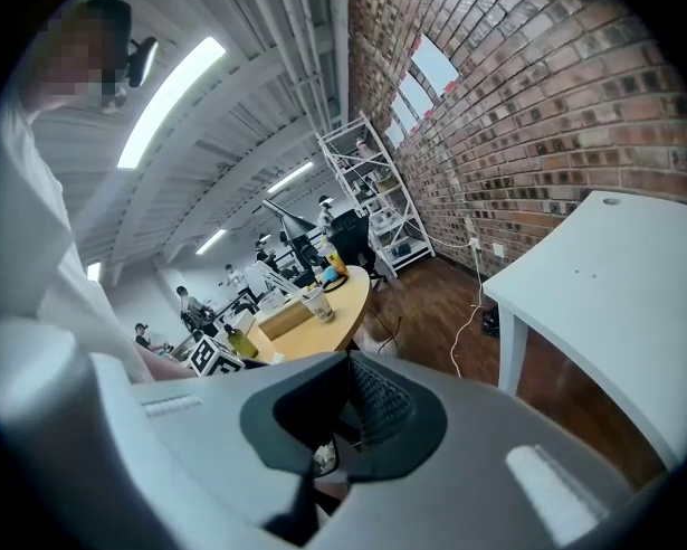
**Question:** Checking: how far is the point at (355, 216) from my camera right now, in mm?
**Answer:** Close to 1726 millimetres.

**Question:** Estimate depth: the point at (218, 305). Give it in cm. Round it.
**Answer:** Close to 410 centimetres.

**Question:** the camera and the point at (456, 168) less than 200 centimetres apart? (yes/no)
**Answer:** Yes.

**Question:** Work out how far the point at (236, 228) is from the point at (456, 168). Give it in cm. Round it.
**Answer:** Approximately 490 centimetres.

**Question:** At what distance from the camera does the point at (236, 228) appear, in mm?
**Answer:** Roughly 4070 millimetres from the viewpoint.

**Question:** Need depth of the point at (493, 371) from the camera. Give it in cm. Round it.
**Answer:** About 64 centimetres.

